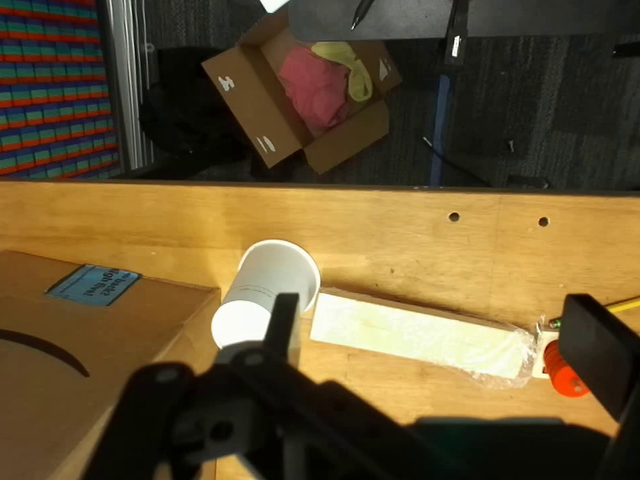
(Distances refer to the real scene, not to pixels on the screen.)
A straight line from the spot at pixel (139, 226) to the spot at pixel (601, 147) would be 4.2 ft long.
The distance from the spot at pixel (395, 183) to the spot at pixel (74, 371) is 3.9 ft.
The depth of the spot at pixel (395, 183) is 4.8 ft.
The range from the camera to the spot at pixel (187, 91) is 4.4 ft.
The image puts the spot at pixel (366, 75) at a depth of 4.1 ft.
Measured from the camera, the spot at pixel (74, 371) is 1.3 ft away.
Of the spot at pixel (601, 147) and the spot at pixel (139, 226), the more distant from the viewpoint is the spot at pixel (601, 147).
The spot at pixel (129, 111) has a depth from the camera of 4.6 ft.
